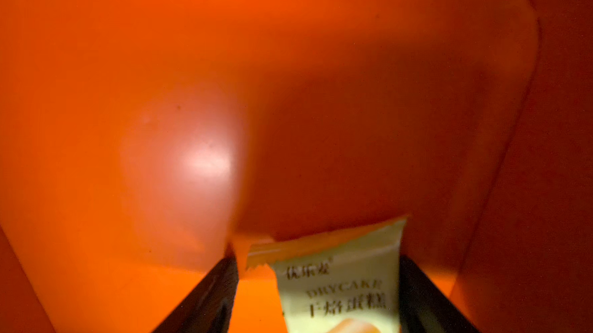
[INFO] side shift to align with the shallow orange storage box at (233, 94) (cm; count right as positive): -2.5
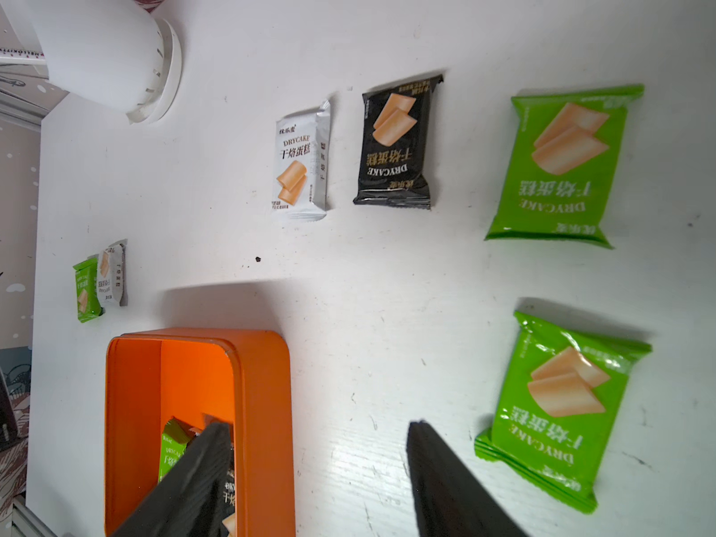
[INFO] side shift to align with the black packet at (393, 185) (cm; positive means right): 4.9
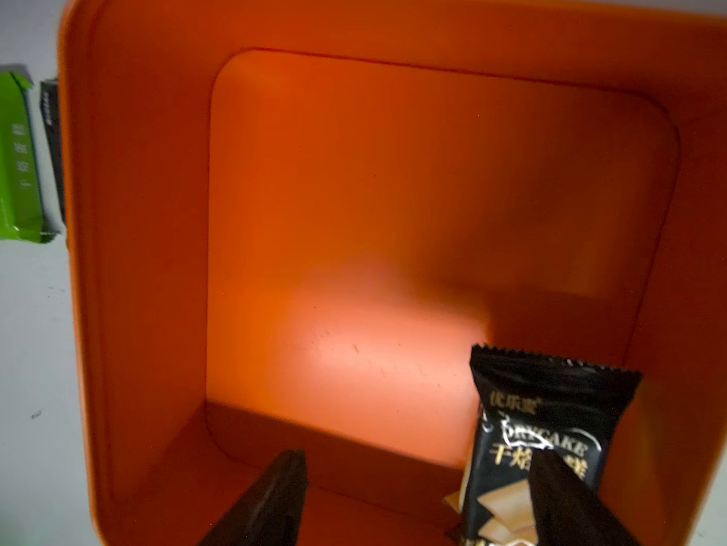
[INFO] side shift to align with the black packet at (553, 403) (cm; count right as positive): 4.5
